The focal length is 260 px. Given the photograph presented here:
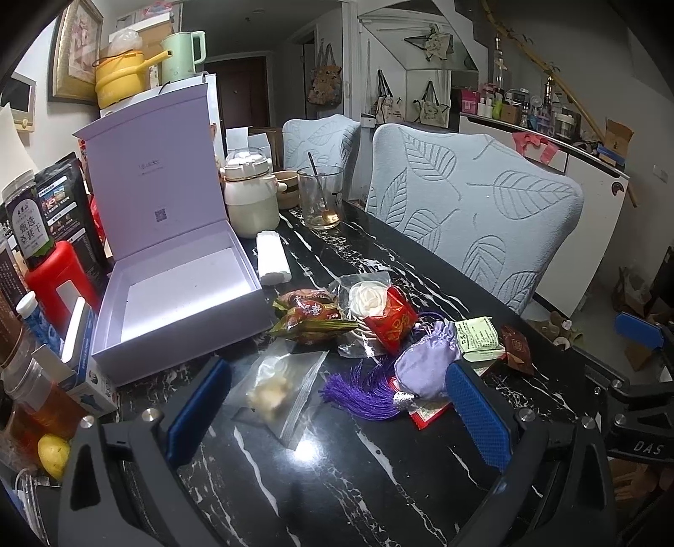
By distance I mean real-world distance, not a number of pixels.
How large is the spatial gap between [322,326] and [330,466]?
0.133 m

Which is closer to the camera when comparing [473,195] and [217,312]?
[217,312]

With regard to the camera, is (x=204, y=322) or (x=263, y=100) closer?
(x=204, y=322)

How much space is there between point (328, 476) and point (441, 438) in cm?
10.2

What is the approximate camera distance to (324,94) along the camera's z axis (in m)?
1.837

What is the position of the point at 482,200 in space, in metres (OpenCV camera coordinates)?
(0.255, -0.147, 0.381)

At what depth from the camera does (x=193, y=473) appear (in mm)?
155

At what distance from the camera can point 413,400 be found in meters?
0.204

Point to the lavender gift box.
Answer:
(177, 319)

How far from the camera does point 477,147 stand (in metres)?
0.392

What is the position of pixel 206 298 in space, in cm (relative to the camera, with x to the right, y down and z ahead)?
(-18.3, 1.9, 33.4)

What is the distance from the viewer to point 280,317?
0.306 m

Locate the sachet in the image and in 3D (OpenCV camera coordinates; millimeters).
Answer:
(426, 366), at (78, 71, 208)

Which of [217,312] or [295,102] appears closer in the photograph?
[217,312]

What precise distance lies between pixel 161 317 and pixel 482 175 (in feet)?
1.857

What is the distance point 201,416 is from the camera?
0.246 ft

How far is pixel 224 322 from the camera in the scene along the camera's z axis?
25.5cm

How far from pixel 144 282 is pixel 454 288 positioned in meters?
0.506

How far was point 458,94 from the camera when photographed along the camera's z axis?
1921 millimetres
